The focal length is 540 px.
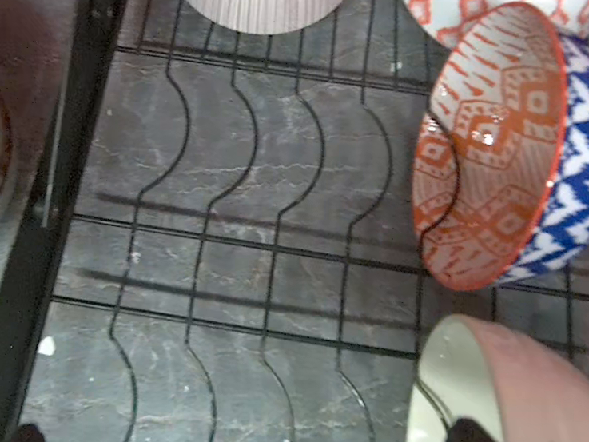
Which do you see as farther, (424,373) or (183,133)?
(183,133)

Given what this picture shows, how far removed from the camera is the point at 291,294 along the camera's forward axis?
0.286 m

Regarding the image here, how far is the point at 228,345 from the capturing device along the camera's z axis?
0.278 meters

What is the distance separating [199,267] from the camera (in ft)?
0.926

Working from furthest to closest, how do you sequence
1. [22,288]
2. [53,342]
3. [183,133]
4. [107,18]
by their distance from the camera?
[183,133]
[53,342]
[107,18]
[22,288]

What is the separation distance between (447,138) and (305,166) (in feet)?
0.247

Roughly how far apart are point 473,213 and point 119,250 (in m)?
0.183

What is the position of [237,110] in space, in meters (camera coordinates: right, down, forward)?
(-0.034, -0.060, 0.303)

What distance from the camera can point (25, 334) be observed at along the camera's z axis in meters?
0.231

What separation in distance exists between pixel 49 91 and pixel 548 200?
0.844 feet

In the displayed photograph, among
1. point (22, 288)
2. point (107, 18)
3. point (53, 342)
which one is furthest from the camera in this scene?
point (53, 342)

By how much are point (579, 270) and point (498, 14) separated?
140 millimetres

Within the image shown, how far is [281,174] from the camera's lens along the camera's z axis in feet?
0.978

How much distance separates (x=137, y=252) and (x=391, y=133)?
15.3 centimetres

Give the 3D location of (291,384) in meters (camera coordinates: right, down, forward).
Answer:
(-0.004, 0.073, 0.278)

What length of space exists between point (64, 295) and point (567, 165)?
0.231 meters

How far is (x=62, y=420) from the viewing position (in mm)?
262

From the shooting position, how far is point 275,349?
0.918ft

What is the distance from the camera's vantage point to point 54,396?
0.263 m

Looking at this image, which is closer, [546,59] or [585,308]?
[546,59]

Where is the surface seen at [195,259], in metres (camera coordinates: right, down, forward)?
(-0.054, 0.017, 0.284)

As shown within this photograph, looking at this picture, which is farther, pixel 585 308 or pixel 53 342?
pixel 585 308

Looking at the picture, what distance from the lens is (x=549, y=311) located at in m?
0.300
